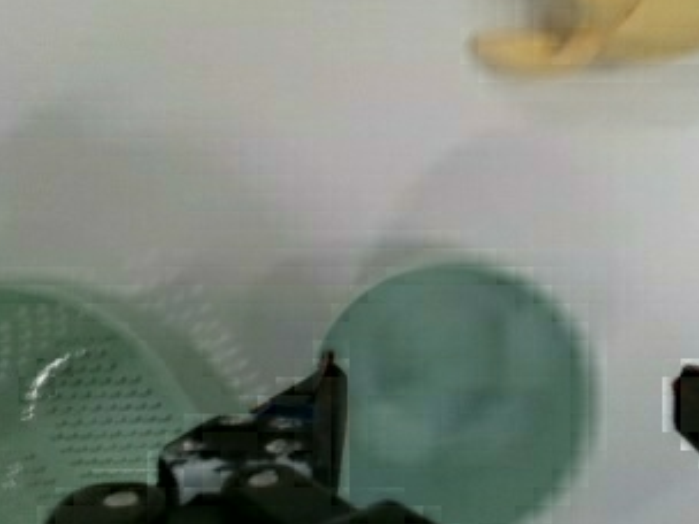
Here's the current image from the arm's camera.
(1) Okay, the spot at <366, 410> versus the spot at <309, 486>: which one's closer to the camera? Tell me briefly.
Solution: The spot at <309, 486> is closest.
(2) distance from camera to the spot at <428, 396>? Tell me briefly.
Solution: I'd say 314mm.
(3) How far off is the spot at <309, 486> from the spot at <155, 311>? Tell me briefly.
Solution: Straight line: 245mm.
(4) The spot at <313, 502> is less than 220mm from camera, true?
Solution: yes
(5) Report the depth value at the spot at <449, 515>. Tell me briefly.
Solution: I'd say 304mm.
